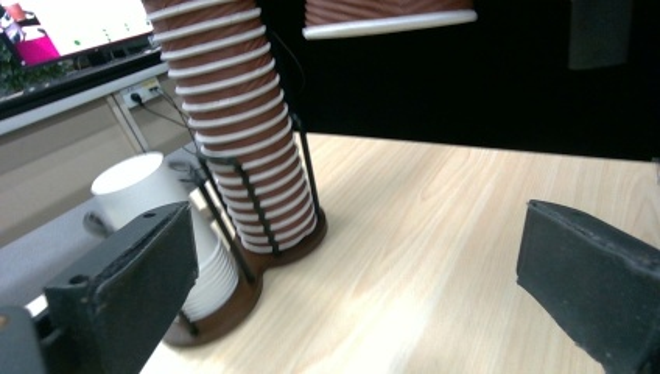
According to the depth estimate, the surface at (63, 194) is 1.33 m from the camera.
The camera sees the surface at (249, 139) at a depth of 0.28 m.
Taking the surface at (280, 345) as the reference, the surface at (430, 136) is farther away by 0.97 m.
